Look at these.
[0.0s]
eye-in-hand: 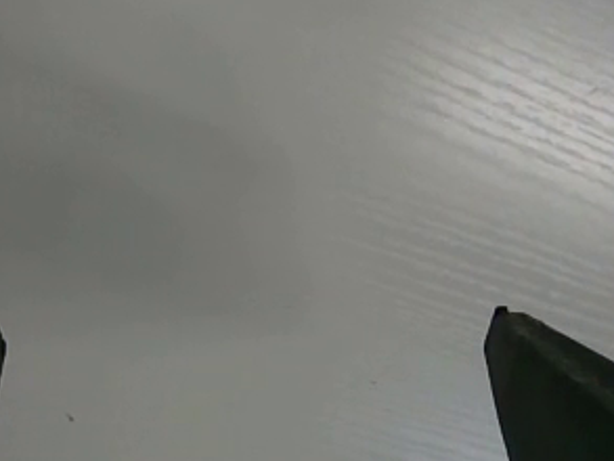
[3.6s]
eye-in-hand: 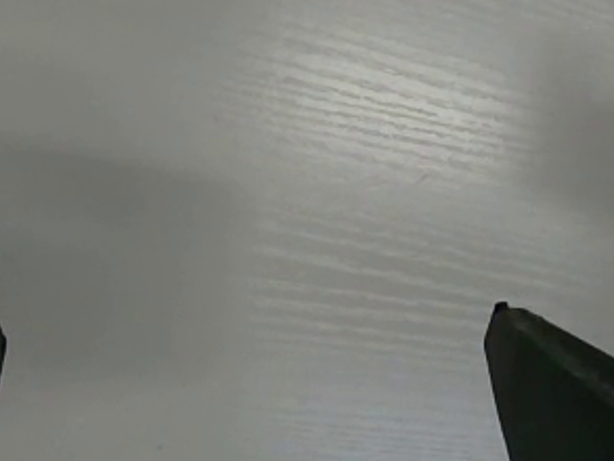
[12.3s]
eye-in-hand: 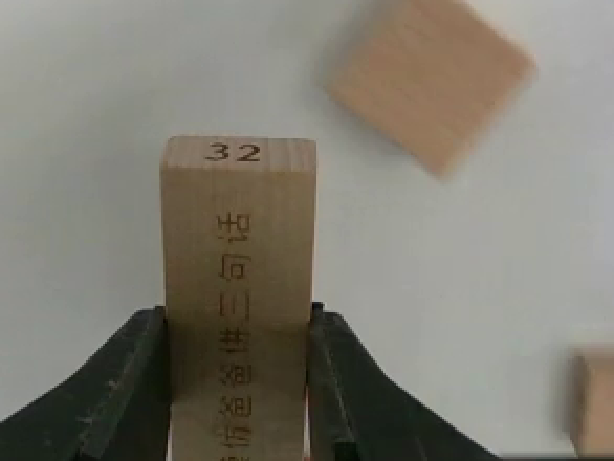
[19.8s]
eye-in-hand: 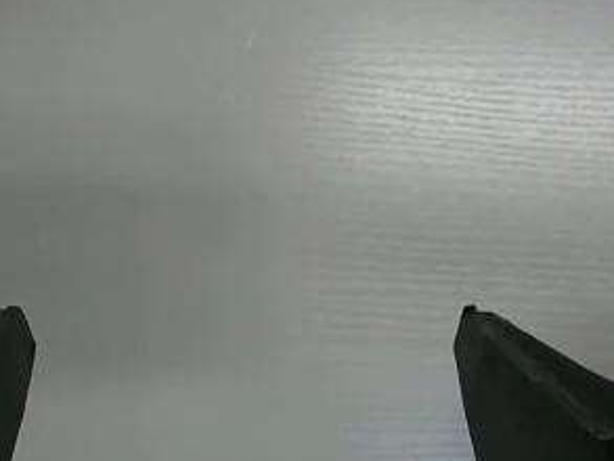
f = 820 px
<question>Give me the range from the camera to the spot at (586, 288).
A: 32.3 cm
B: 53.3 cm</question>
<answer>A</answer>
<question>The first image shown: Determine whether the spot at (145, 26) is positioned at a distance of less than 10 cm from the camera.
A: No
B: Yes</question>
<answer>A</answer>
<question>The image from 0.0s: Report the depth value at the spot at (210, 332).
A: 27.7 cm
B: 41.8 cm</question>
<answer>A</answer>
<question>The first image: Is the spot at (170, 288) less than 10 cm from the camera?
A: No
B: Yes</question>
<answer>A</answer>
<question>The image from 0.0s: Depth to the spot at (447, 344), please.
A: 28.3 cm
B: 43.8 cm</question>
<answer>A</answer>
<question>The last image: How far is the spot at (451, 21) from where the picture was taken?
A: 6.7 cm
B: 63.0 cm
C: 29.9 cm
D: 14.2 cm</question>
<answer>C</answer>
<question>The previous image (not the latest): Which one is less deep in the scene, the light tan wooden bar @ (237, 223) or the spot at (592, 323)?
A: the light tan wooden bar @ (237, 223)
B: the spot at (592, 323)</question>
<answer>A</answer>
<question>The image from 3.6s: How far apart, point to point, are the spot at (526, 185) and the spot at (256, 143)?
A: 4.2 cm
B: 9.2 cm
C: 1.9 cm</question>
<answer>B</answer>
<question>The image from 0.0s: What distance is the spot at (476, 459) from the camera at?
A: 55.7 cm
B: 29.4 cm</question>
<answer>B</answer>
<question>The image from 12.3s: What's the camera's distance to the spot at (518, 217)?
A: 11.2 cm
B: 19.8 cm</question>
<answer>B</answer>
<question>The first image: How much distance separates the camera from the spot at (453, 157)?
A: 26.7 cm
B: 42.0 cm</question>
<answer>A</answer>
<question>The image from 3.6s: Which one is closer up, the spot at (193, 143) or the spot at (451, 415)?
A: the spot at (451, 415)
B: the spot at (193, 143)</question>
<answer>B</answer>
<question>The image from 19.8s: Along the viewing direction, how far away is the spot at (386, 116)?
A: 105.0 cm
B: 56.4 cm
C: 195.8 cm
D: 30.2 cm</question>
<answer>D</answer>
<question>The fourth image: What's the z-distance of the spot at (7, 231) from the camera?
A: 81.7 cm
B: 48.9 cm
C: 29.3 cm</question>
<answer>C</answer>
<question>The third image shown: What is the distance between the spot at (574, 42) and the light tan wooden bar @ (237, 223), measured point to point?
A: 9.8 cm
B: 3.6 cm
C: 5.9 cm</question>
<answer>A</answer>
